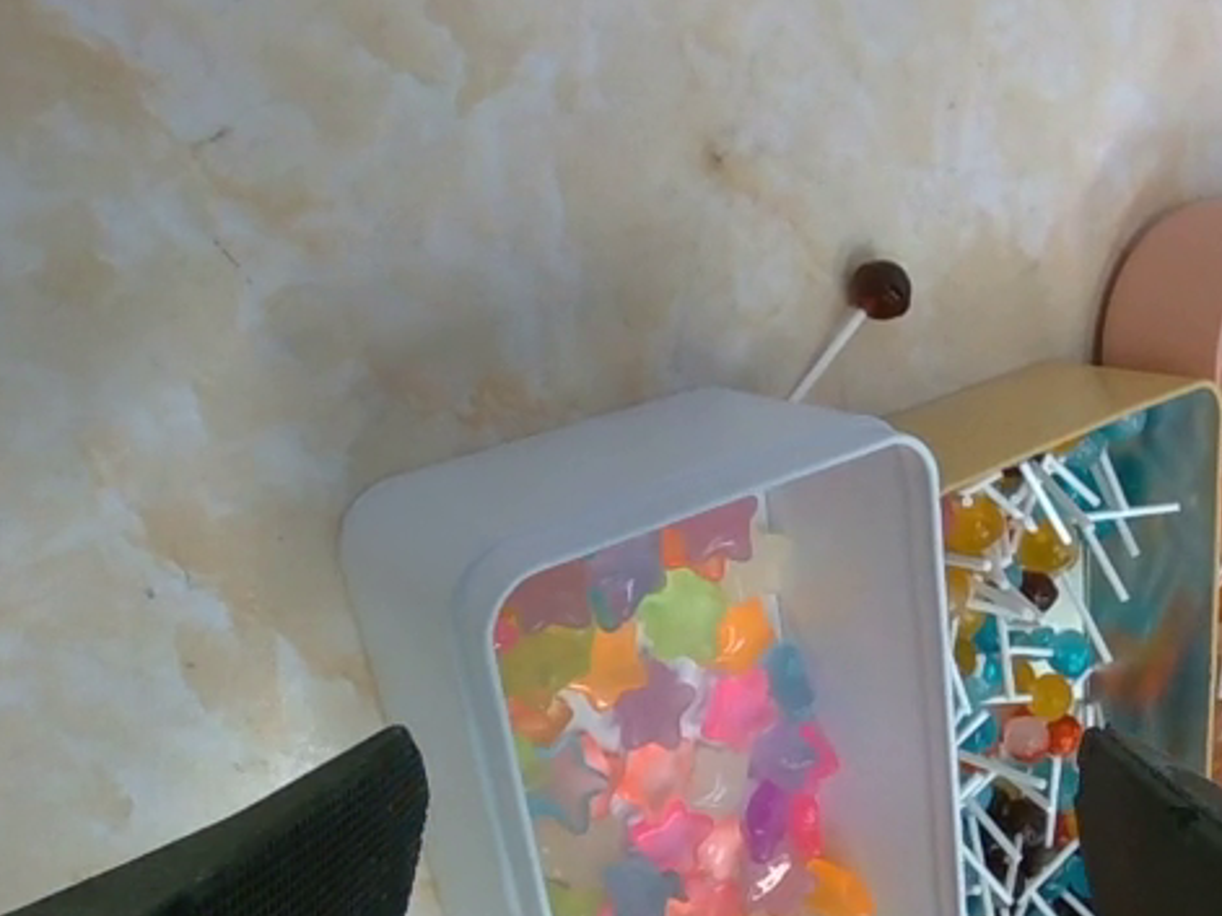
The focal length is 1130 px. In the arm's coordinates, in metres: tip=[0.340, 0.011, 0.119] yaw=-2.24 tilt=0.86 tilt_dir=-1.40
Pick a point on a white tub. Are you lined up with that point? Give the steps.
White tub: at (411, 551)
Where the gripper would land if lowered straight down: (437, 598)
Error right in the image ≈ -0.016 m
Error up in the image ≈ 0.018 m
Image right, in the arm's axes = (cos(yaw), sin(yaw)) = (cos(-2.24), sin(-2.24)) = (-0.620, -0.784)
Image up, in the arm's axes = (-sin(yaw), cos(yaw)) = (0.784, -0.620)
Move = error right × image right + error up × image up = -0.016 × (-0.620, -0.784) + 0.018 × (0.784, -0.620) = (0.024, 0.001) m
New position = tip + move = (0.340, 0.011) + (0.024, 0.001) = (0.364, 0.012) m
Length of the move = √(0.024² + 0.001²) = 0.024 m
Lined up (within 0.02 m)? 0.024 ≥ 0.02, so no
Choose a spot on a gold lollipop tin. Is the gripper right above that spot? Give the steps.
Gold lollipop tin: at (1046, 419)
Where the gripper would land if lowered straight down: (437, 598)
Error right in the image ≈ 0.138 m
Error up in the image ≈ 0.032 m
Image right, in the arm's axes = (cos(yaw), sin(yaw)) = (cos(-2.24), sin(-2.24)) = (-0.620, -0.784)
Image up, in the arm's axes = (-sin(yaw), cos(yaw)) = (0.784, -0.620)
Move = error right × image right + error up × image up = 0.138 × (-0.620, -0.784) + 0.032 × (0.784, -0.620) = (-0.060, -0.128) m
New position = tip + move = (0.340, 0.011) + (-0.060, -0.128) = (0.280, -0.117) m
Length of the move = √((-0.060)² + (-0.128)²) = 0.141 m
Lined up (within 0.02 m)? 0.141 ≥ 0.02, so no
